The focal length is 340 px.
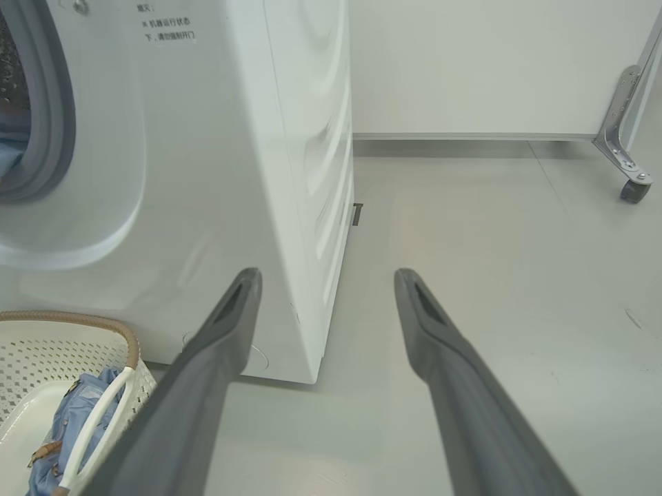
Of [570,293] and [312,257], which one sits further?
[570,293]

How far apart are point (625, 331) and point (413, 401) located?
13.67 inches

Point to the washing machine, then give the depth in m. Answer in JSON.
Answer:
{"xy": [218, 172], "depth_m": 0.240}

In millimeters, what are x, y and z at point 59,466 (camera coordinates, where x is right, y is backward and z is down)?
(-293, -322, 235)

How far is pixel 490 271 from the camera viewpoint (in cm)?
62.9

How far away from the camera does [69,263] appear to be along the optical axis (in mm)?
340

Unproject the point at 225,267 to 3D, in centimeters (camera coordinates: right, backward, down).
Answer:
(-9.8, -30.5, 1.8)

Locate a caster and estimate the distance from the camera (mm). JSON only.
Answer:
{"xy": [635, 189], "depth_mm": 735}

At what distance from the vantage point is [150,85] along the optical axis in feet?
0.675

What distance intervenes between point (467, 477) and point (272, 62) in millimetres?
261

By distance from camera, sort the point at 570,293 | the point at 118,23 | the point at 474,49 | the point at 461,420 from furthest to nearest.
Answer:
the point at 474,49
the point at 570,293
the point at 118,23
the point at 461,420

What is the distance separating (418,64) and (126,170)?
29.13 inches

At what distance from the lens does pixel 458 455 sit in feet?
0.210

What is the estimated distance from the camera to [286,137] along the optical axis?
28.3 cm

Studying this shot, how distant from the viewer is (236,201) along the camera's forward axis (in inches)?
10.00

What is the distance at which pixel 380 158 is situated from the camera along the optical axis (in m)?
1.024

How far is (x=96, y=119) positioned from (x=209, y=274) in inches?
5.93

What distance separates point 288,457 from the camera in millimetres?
403

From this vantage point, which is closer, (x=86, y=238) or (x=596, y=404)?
(x=86, y=238)
